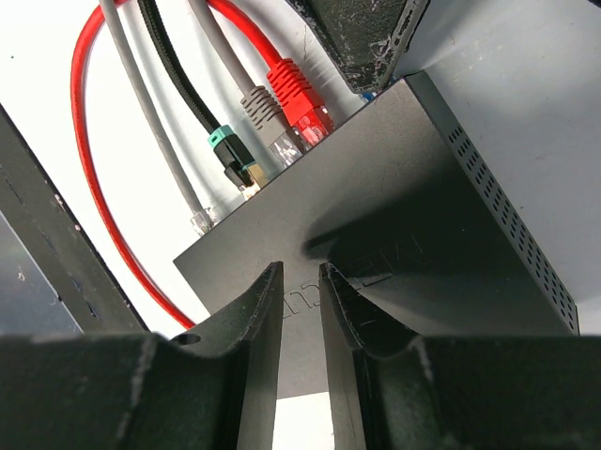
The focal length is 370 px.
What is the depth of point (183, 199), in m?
0.222
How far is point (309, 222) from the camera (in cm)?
14.8
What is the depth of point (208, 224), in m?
0.197
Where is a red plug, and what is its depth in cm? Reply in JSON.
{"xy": [303, 105], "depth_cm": 13.8}
